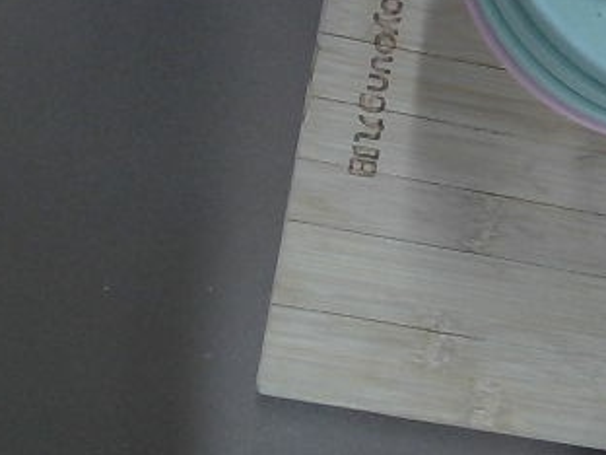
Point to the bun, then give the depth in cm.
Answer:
The camera can't see the bun from here.
